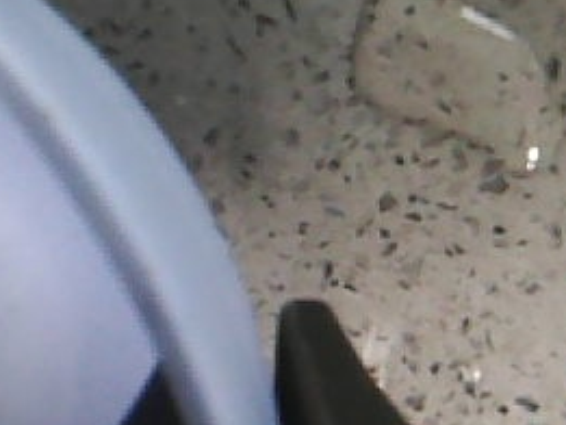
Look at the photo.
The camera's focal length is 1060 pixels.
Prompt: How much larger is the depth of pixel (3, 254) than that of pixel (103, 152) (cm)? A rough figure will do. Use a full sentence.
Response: Taking pixel (103, 152) as the reference, pixel (3, 254) is farther away by 5 cm.

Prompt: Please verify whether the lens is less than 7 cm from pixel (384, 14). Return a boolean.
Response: False

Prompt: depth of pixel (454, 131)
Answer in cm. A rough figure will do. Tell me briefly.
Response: From the lens, pixel (454, 131) is about 15 cm away.

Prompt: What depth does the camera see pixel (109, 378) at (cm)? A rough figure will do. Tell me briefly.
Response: The distance from the camera to pixel (109, 378) is 15 cm.

